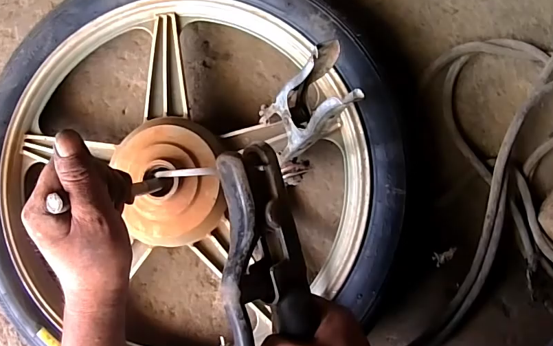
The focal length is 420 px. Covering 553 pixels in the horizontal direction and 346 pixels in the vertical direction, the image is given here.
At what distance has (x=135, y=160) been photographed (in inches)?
18.40

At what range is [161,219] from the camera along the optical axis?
0.466 meters

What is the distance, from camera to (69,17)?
0.487 m

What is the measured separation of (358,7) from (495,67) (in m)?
0.224

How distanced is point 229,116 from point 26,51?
296 mm

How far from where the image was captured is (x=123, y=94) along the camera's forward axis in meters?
0.556

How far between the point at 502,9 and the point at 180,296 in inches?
25.70

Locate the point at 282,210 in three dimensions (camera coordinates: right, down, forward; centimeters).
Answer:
(0.5, 3.0, 33.7)

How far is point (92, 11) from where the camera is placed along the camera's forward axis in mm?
491

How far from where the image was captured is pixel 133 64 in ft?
1.827

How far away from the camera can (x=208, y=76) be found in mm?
551

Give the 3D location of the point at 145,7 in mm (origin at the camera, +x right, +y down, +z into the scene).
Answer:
(-167, -219, 504)

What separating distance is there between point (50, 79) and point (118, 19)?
0.120 meters

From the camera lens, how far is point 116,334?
0.285m

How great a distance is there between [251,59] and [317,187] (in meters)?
0.193

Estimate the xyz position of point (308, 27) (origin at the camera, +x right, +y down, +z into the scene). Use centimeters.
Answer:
(3.9, -17.5, 48.6)

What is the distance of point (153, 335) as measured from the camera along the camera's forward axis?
53.1 cm
